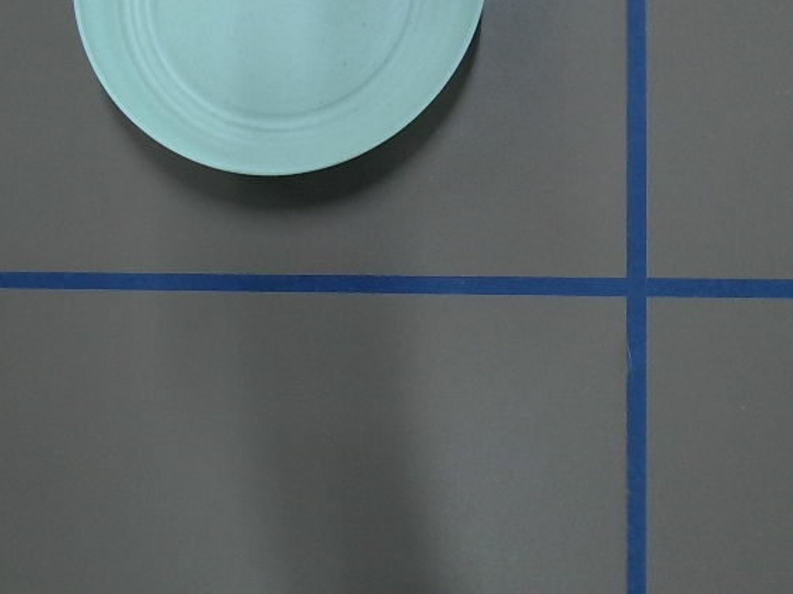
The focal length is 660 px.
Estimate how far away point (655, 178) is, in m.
0.360
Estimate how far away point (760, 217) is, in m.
0.353
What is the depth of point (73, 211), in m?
0.397
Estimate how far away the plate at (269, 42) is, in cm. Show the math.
True size ~ 21.2 cm
Opposite edges: (83, 42), (469, 42)
Size in pixels = 469 - 83 = 386 px
Depth = focal length * true size / size in pixels = 660 * 21.2 / 386 = 36.2 cm
